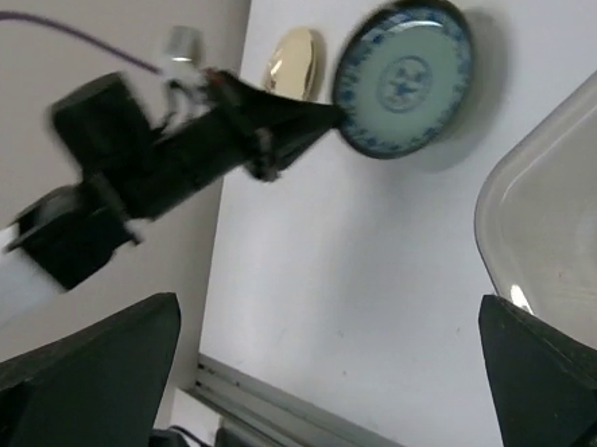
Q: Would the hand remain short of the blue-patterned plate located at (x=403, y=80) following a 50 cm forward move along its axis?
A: No
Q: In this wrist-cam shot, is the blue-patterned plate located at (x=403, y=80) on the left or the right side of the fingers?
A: Going by the photo, right.
